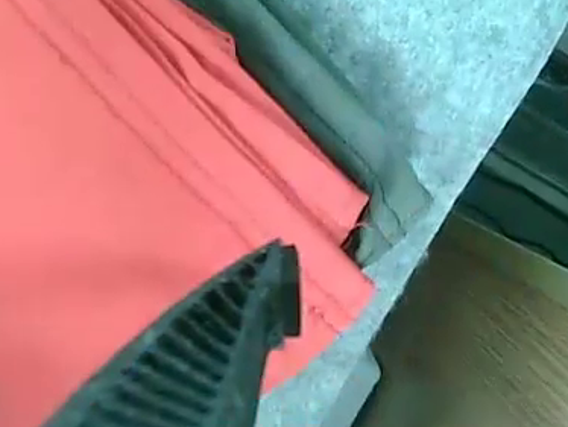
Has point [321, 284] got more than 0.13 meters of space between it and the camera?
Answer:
yes
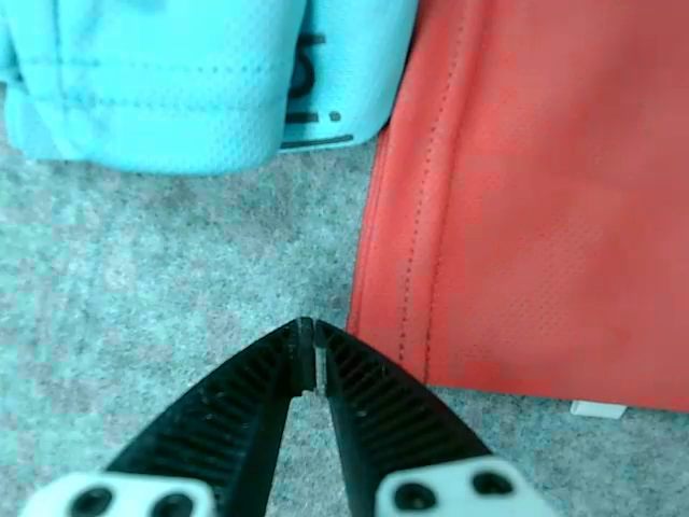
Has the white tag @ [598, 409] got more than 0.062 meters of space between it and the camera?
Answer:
yes
